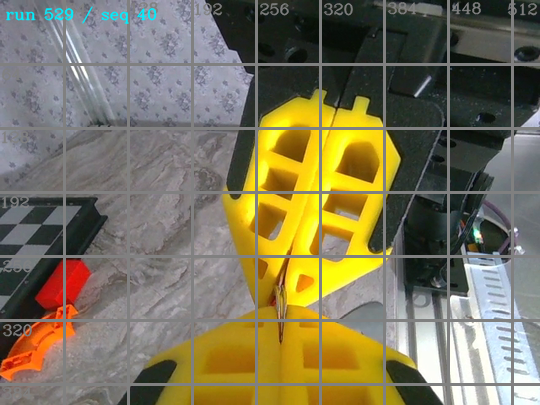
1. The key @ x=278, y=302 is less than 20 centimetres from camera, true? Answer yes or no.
Yes
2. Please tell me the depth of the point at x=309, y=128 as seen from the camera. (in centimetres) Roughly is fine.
9 centimetres
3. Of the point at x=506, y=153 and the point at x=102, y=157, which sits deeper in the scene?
The point at x=102, y=157
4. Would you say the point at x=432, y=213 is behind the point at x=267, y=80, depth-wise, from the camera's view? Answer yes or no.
Yes
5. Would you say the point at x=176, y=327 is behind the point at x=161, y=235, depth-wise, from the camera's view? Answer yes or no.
No
